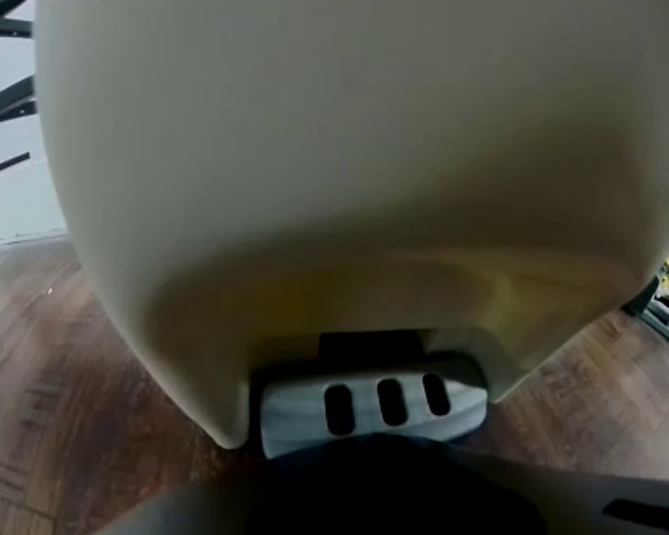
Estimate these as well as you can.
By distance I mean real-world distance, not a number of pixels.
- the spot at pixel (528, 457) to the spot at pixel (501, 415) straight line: 0.038 m
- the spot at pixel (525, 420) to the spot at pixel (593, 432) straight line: 0.085 m
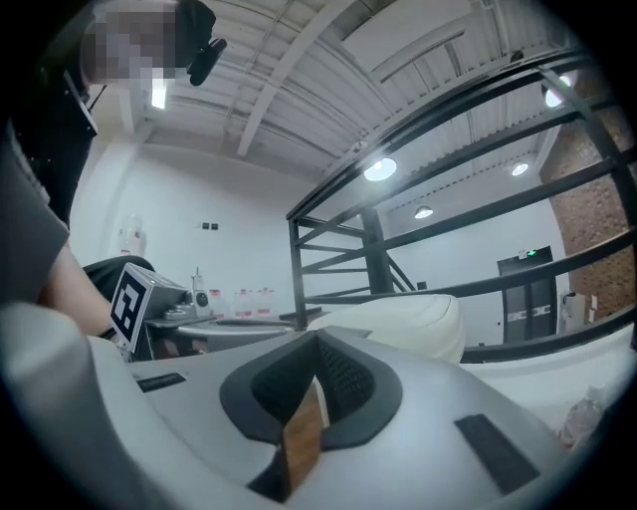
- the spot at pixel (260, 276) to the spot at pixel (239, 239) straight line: 0.659 m
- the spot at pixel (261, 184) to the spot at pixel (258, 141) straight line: 0.940 m
